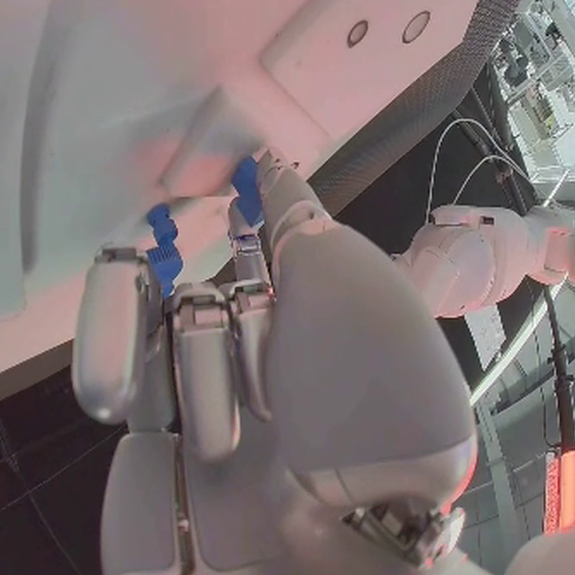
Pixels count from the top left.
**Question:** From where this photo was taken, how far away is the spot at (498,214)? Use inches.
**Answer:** 8.0 inches

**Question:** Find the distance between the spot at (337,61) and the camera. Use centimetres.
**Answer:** 8.9 centimetres

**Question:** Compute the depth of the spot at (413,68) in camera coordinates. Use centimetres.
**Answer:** 13.5 centimetres

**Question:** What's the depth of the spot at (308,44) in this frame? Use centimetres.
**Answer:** 7.2 centimetres

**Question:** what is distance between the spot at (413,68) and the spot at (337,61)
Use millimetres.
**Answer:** 104 millimetres

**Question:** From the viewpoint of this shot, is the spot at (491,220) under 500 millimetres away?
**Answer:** yes

